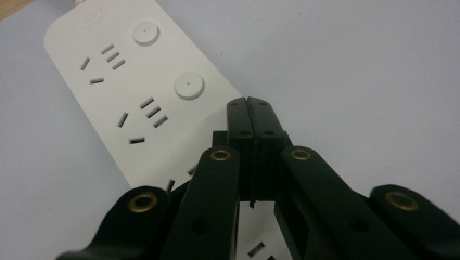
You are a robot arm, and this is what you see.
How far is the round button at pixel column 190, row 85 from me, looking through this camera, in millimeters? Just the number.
119
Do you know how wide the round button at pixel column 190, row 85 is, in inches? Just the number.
0.6
